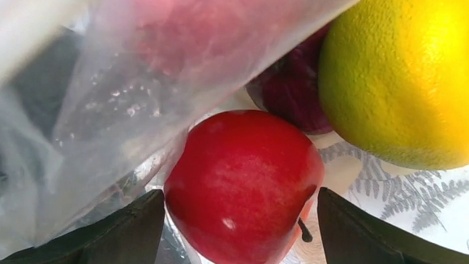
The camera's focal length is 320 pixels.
**fingertips to the dark red apple at (284,90), forward component along the approach axis only?**
3.4 centimetres.

**How much space is there between your fingertips and the red fruit at (244,179)?**
2.4 centimetres.

**For alignment with the dark red apple at (284,90), what lateral step should the arm take?**
Right 2.0 centimetres.

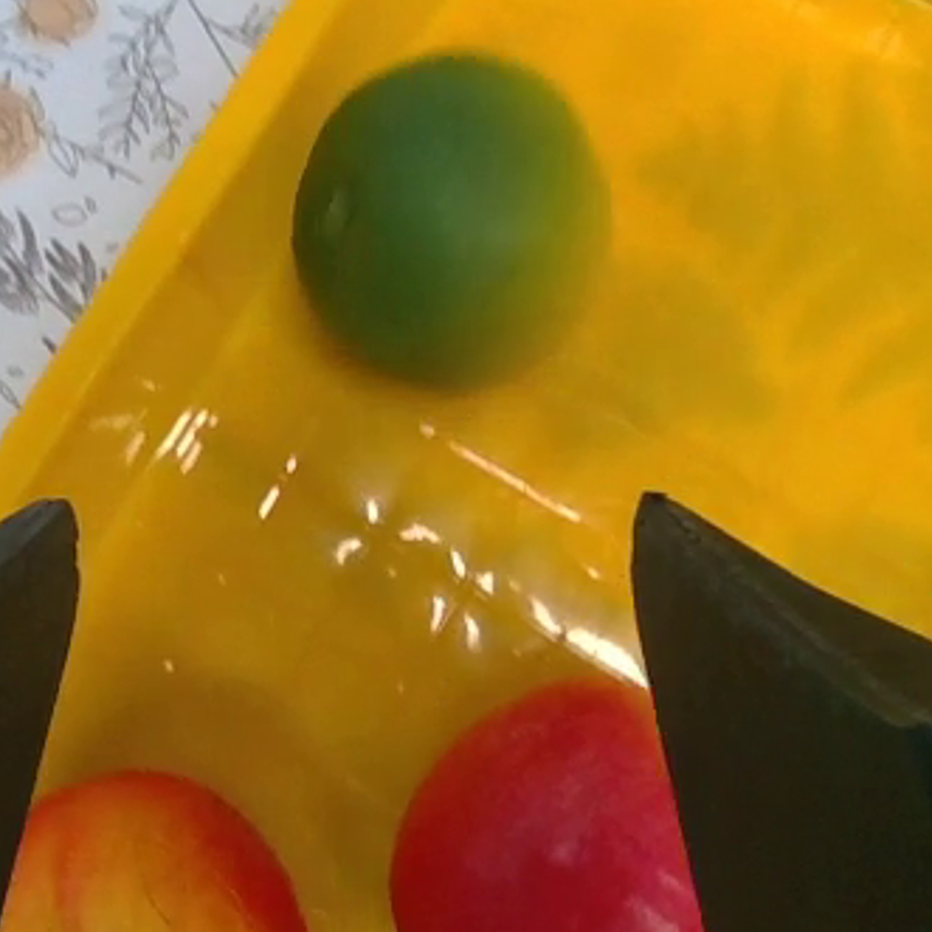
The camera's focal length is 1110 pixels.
**How much space is there between your fingertips and the red fruit at (547,919)?**
9.4 centimetres.

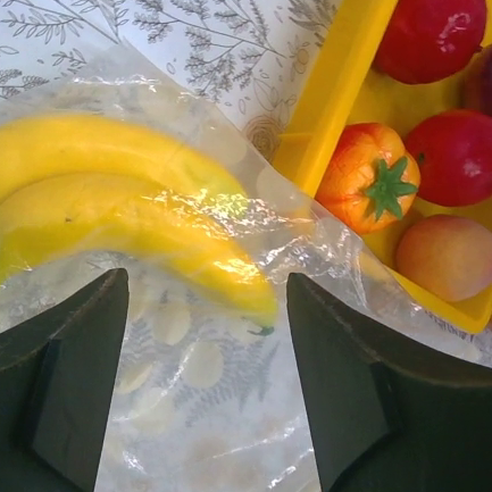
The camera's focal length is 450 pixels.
**How much space is there between your fingertips and the red fruit at (460,149)?**
26.9 centimetres.

